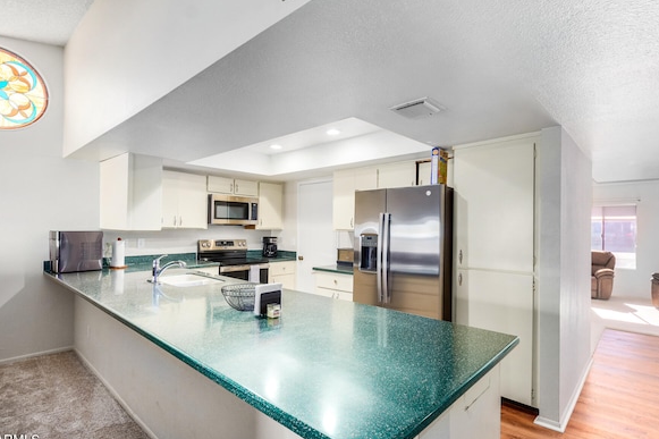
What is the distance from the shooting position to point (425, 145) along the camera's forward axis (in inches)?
124

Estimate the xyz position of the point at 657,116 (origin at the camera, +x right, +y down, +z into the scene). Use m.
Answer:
(2.04, -0.64, 2.23)

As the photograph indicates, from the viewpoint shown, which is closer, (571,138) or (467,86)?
(467,86)

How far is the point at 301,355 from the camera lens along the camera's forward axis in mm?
1220

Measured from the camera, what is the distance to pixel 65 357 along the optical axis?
3355mm

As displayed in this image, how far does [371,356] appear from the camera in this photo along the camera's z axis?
1.24 m

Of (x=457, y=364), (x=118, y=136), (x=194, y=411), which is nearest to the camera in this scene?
(x=457, y=364)

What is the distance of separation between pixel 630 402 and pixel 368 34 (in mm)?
3345

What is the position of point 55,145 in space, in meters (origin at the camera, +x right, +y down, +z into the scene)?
(-2.70, -0.72, 3.38)

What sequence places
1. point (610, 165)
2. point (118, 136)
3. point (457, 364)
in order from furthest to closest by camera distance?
point (610, 165), point (118, 136), point (457, 364)

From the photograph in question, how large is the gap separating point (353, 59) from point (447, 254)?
195 centimetres

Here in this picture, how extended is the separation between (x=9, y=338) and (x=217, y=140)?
109 inches

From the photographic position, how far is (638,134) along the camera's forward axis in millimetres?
2684

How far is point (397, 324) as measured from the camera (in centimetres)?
166

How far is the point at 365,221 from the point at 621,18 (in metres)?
2.36

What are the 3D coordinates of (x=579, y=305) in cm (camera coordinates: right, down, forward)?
(208, 72, 297)

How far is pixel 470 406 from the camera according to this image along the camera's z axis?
4.14 feet

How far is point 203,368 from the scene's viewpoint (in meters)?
1.13

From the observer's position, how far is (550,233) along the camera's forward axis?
2.38m

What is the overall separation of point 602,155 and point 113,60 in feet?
14.0

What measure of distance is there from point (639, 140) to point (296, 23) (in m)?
3.12

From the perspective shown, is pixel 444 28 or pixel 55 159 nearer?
pixel 444 28
